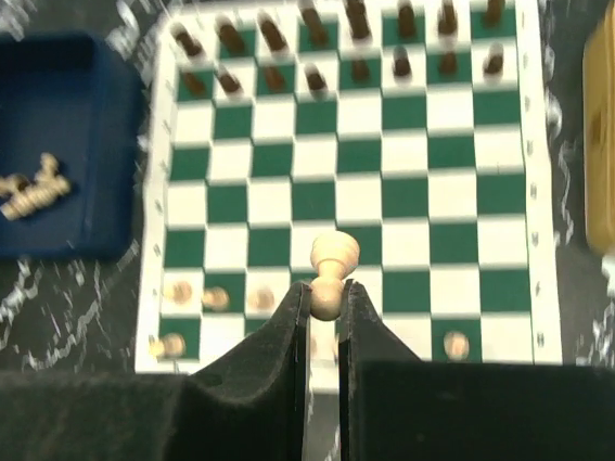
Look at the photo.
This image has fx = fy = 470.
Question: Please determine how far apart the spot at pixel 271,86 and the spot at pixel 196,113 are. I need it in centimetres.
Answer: 7.2 centimetres.

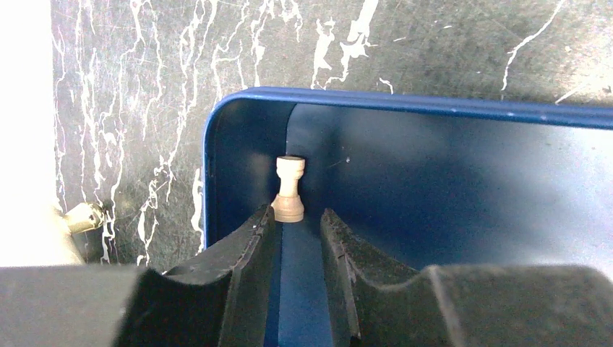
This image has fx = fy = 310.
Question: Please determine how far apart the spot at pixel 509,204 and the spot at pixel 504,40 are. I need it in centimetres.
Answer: 5.9 centimetres.

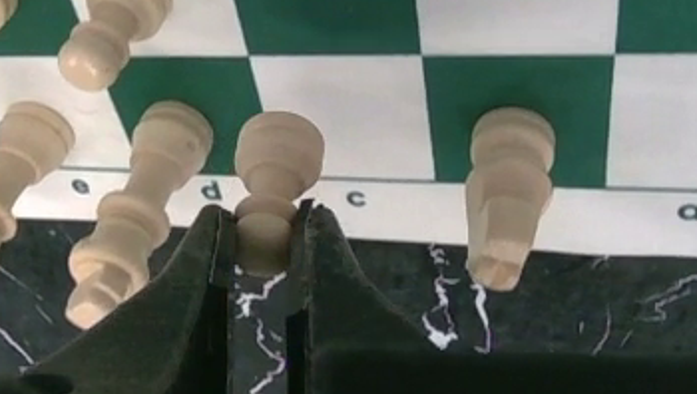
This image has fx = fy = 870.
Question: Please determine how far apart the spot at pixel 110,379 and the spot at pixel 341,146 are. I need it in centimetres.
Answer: 12.7 centimetres.

